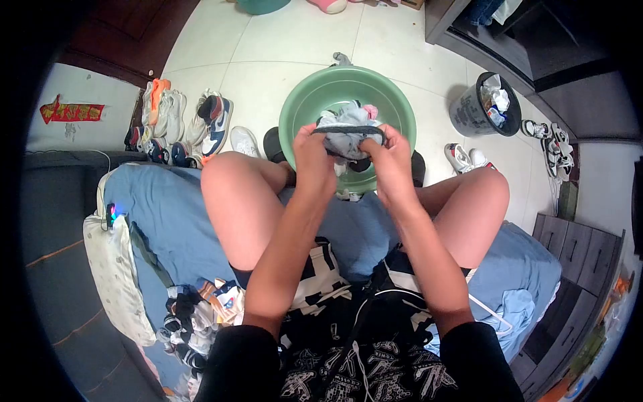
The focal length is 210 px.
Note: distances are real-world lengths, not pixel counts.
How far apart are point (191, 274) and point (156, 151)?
75.2 cm

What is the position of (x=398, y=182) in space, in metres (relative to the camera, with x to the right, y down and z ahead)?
(0.089, -0.035, 0.275)

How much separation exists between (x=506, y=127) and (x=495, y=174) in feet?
1.859

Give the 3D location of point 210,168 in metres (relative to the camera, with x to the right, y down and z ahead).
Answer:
(-0.220, -0.071, 0.312)

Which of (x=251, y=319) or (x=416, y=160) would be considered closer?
(x=251, y=319)

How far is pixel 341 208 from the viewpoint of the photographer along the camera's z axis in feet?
1.893

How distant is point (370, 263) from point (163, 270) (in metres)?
0.664

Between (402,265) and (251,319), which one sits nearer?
(251,319)

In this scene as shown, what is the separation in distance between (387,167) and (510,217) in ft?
4.138

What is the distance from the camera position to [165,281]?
0.488 metres

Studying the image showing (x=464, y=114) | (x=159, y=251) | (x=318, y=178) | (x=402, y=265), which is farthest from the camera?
(x=464, y=114)

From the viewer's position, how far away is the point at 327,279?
40.3 cm

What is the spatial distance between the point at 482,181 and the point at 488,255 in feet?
1.010

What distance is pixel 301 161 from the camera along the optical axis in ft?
0.912

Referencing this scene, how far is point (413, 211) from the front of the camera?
27.8 cm

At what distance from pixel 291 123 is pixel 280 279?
0.556 metres

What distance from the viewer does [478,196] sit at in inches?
12.83

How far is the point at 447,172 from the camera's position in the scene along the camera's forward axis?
2.885ft

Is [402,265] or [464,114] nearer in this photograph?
[402,265]

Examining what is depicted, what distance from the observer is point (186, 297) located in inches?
17.60

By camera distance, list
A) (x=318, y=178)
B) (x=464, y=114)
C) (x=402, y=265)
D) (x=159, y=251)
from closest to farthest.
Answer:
(x=318, y=178)
(x=402, y=265)
(x=159, y=251)
(x=464, y=114)

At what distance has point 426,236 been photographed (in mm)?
280

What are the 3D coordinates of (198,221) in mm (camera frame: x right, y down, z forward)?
(-336, 33, 428)
